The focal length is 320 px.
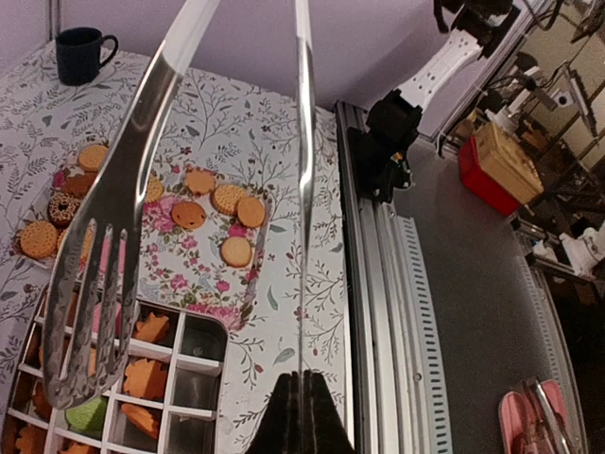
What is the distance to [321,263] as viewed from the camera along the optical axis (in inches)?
16.85

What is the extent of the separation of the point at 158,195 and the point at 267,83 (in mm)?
420

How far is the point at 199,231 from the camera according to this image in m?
0.382

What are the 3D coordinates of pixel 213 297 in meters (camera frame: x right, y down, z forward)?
(-0.095, 0.082, 0.340)

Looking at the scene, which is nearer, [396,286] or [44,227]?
[44,227]

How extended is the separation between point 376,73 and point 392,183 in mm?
278

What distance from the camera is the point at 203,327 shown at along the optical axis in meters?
0.300

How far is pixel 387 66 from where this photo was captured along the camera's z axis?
0.654 metres

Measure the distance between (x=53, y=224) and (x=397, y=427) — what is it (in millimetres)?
470

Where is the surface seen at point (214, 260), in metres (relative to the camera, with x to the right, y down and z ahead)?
(-0.100, 0.044, 0.366)

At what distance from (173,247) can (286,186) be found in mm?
204

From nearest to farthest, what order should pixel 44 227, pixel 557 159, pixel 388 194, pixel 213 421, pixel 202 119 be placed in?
pixel 213 421 → pixel 44 227 → pixel 202 119 → pixel 388 194 → pixel 557 159

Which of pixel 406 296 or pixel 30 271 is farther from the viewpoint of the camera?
pixel 406 296

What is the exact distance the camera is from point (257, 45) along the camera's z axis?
1.998 feet

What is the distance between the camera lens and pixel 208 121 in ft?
1.699

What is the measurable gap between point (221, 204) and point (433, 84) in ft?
1.276

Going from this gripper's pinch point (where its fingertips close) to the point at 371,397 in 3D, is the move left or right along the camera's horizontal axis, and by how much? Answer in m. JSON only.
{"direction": "right", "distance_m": 0.084}

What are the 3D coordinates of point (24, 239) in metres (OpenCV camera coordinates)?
(-0.308, 0.019, 0.269)

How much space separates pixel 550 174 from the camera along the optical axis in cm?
316.1

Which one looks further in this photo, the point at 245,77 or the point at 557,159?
the point at 557,159

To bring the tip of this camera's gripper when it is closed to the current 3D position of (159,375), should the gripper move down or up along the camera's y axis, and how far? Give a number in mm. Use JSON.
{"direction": "down", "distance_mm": 88}

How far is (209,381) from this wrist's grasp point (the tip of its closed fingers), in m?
0.231

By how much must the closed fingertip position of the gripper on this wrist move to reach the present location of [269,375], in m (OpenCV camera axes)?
(-0.032, 0.108, 0.219)

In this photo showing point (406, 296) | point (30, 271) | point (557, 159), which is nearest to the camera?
point (30, 271)

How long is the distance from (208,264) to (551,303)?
2.512 ft

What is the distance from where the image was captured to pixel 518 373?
1.419ft

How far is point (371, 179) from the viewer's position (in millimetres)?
566
